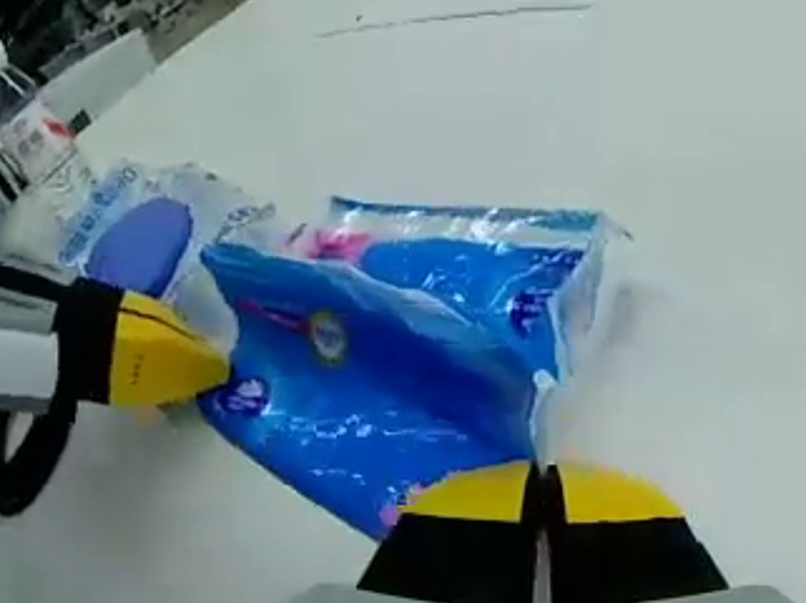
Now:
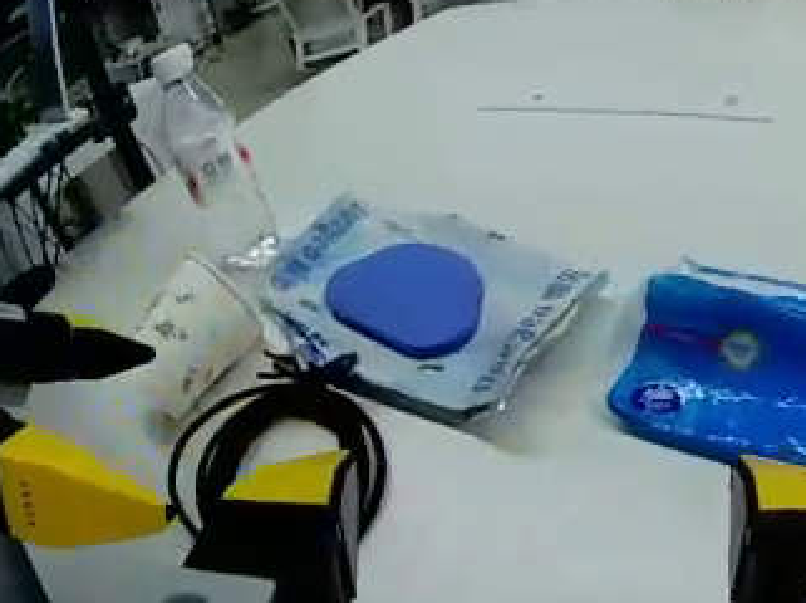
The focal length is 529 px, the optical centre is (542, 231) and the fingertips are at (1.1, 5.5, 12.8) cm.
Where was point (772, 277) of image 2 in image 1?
[445, 205]
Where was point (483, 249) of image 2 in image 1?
[200, 195]
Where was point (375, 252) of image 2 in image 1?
[126, 214]
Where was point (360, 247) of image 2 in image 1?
[120, 211]
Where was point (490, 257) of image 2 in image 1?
[203, 202]
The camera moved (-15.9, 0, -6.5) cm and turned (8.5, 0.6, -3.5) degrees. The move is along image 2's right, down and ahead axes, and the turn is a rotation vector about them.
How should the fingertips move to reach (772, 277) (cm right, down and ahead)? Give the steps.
In image 1: (445, 205)
Lens distortion: large, but it mostly cancels out here
Corrected for the turn = (445, 205) rotated by (-8.5, -0.6, 3.5) degrees = (438, 278)
Shift in x = 438 − 772 = -334 px
Pixels from centre = 438 − 542 = -104 px
Depth = (focal length × move right − pixels from centre × move ahead) / shift = (529 × (-15.9) − (-104) × (-6.5)) / (-334) = (-8411.1 − 676) / (-334) = -9087.1 / (-334) = 27.2 cm
Right of the camera ≈ 12.7 cm
Down from the camera ≈ 2.5 cm
From the fingertips = (right, down, depth) − fingertips = (12.7, 2.5, 27.2) − (1.1, 5.5, 12.8) = (11.6, -3.0, 14.4) cm
Would closing now pinch that exact spot? no
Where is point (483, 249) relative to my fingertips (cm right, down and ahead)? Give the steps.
In image 1: (200, 195)
Lens distortion: too large to triangulate
Estimated depth ≈ 31.4 cm
Right of the camera = (x − centre x) × depth / focal length = (483 − 542) × 31.4 / 529 = -3.5 cm
Down from the camera = (y − centre y) × depth / focal length = (249 − 231) × 31.4 / 529 = 1.1 cm
From the fingertips = (right, down, depth) − fingertips = (-3.5, 1.1, 31.4) − (1.1, 5.5, 12.8) = (-4.6, -4.4, 18.6) cm
Would closing now pinch that exact spot? no
